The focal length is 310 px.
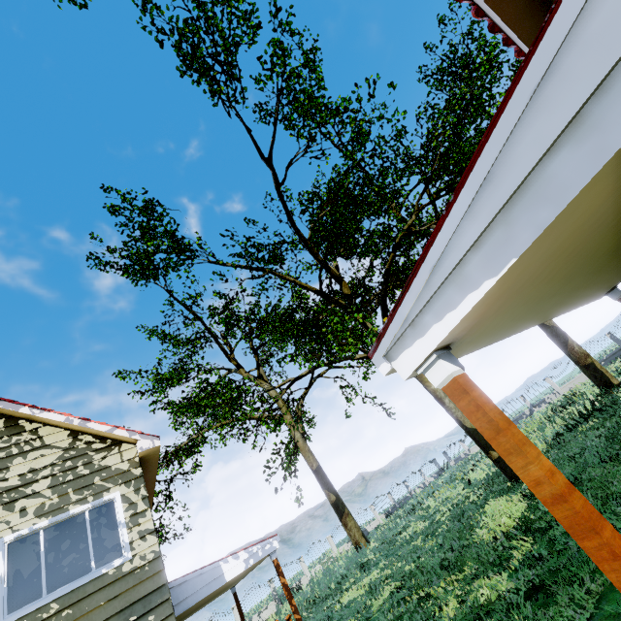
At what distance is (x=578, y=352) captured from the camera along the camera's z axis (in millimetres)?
16766

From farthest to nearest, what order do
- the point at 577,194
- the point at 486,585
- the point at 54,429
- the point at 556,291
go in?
1. the point at 54,429
2. the point at 486,585
3. the point at 556,291
4. the point at 577,194

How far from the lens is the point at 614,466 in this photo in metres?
7.70

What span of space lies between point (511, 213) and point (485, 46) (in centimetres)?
2569

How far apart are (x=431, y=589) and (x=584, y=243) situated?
31.5 ft

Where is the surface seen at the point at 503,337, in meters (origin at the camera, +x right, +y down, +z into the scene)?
(1.86, 0.26, 3.00)

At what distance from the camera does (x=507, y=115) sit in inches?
57.4

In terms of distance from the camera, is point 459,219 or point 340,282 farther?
point 340,282

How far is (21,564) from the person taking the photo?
5.84 metres

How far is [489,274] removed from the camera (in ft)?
5.33

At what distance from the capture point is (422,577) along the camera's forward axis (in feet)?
29.1

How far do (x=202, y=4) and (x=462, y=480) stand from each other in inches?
1128

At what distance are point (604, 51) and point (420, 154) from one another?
2381 cm

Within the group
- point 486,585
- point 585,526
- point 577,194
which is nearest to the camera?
point 577,194

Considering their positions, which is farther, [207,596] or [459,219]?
[207,596]

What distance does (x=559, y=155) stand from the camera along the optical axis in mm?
1347

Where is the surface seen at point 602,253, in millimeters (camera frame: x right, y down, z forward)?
(2427, -472, 2584)

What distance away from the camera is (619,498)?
586 centimetres

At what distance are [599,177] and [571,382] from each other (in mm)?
36474

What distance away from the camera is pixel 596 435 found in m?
11.0

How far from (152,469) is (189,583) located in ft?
9.66

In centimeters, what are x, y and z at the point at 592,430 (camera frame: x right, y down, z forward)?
(1089, 463, 1199)

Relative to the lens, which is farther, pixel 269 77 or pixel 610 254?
pixel 269 77
